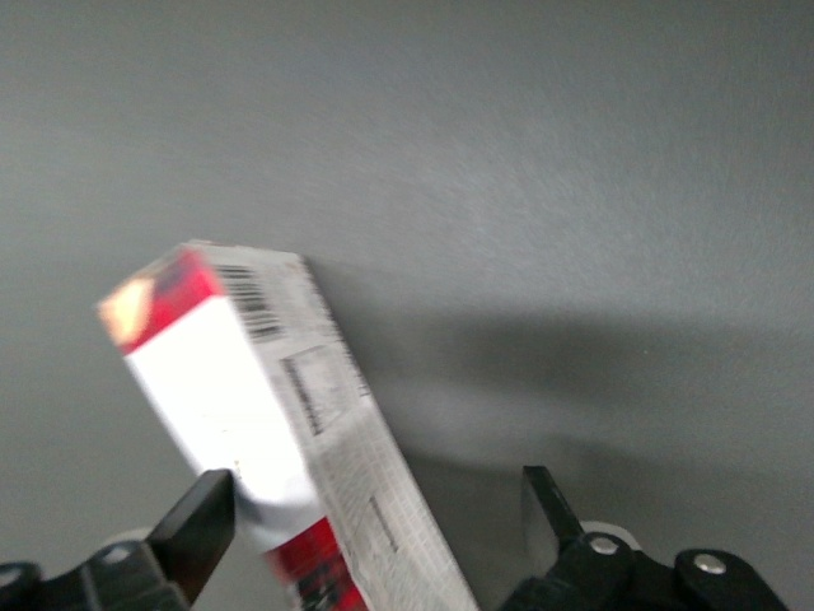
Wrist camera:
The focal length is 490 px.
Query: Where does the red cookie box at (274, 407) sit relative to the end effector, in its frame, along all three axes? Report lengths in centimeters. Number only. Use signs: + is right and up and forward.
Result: -2.9, +2.6, -1.1
